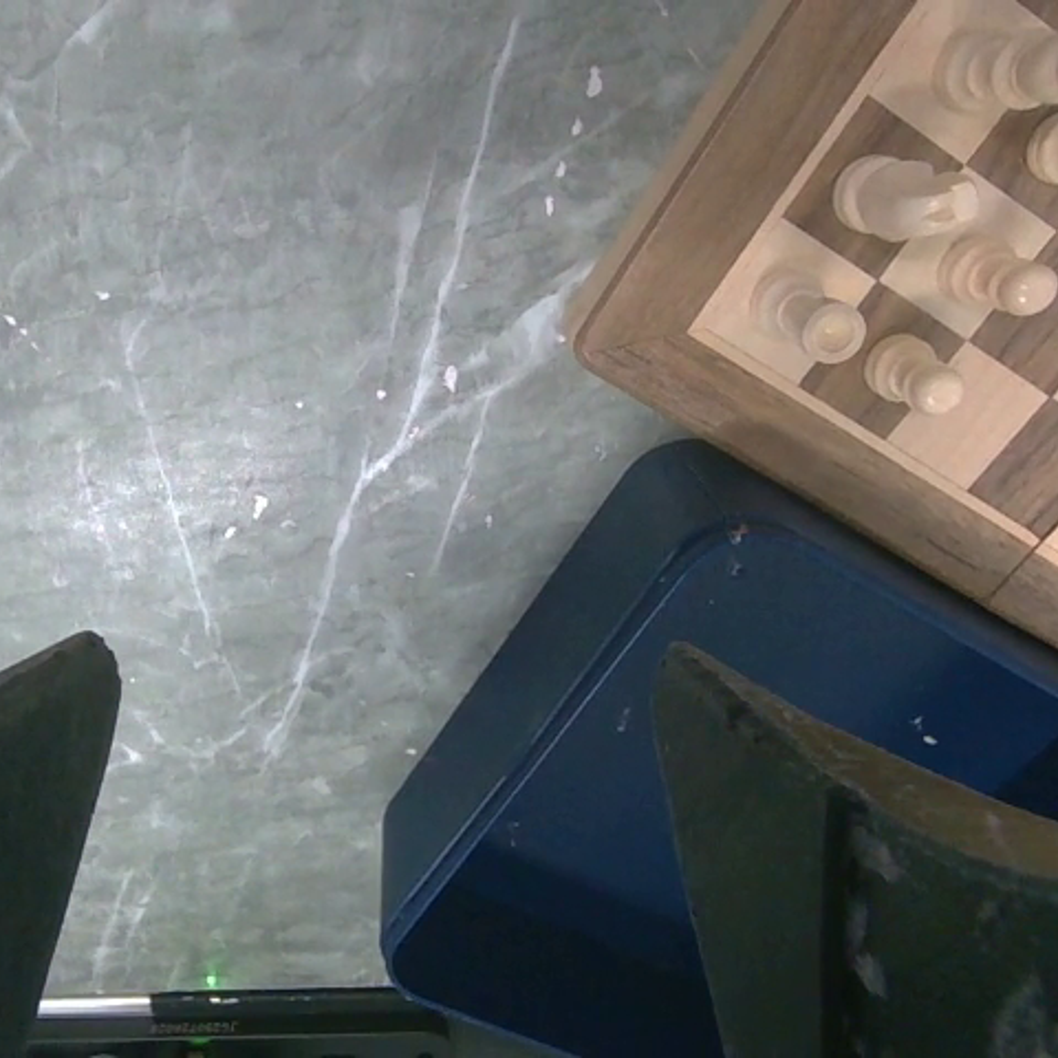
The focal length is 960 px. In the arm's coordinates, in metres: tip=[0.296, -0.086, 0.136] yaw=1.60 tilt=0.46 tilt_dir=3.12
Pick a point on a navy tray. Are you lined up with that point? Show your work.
Navy tray: at (812, 627)
Where the gripper would land: (389, 404)
Gap right in the image ≈ 0.134 m
Gap up in the image ≈ -0.073 m
Image right, in the arm's axes = (cos(yaw), sin(yaw)) = (cos(1.60), sin(1.60)) = (-0.029, 1.000)
Image up, in the arm's axes = (-sin(yaw), cos(yaw)) = (-1.000, -0.029)
Move = gap right * image right + gap up * image up = 0.134 * (-0.029, 1.000) + (-0.073) * (-1.000, -0.029) = (0.069, 0.136) m
Goal = tip + move = (0.296, -0.086) + (0.069, 0.136) = (0.365, 0.050) m
Length of the move = sqrt(0.069^2 + 0.136^2) = 0.153 m
Lined up (within 0.02 m)? 0.153 >= 0.02, so no
